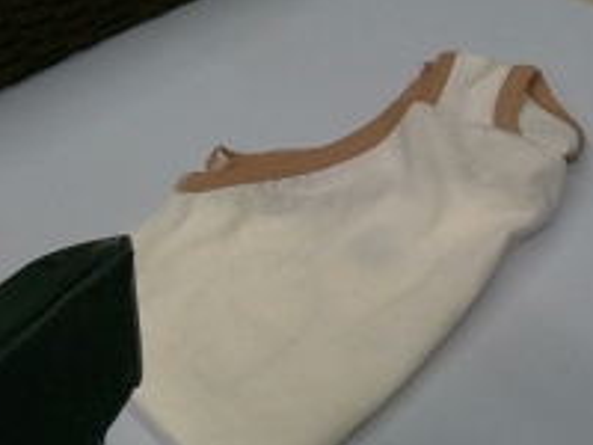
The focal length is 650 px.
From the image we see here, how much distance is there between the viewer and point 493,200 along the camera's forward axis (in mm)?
288

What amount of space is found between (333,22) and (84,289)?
386mm

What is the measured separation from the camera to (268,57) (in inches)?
16.36

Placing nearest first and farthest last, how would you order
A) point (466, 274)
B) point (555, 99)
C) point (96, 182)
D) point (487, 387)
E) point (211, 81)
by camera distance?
point (487, 387) → point (466, 274) → point (555, 99) → point (96, 182) → point (211, 81)

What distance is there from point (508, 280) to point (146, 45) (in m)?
0.287

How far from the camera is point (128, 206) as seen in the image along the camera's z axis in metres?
0.344

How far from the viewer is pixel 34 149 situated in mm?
384

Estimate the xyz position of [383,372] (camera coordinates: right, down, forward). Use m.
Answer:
(0.035, 0.059, 0.252)

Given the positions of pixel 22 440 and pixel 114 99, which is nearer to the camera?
pixel 22 440

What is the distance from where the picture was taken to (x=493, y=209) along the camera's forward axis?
11.26 inches

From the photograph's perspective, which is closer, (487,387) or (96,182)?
(487,387)

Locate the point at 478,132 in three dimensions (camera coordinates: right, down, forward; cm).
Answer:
(8.8, -4.3, 30.0)

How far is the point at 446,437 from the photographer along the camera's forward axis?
24.1cm

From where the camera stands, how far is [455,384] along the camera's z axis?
254mm

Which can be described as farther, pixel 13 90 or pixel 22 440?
pixel 13 90

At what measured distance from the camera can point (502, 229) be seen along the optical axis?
280 millimetres

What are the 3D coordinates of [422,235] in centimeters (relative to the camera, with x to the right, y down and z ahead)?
(5.8, 0.6, 29.2)

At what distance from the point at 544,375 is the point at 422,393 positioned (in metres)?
0.050

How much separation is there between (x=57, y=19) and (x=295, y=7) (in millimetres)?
151

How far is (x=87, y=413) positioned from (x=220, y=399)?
0.608ft

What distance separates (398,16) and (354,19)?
30 millimetres

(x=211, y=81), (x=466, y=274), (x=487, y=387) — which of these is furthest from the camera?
(x=211, y=81)

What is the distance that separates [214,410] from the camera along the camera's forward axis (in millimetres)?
257
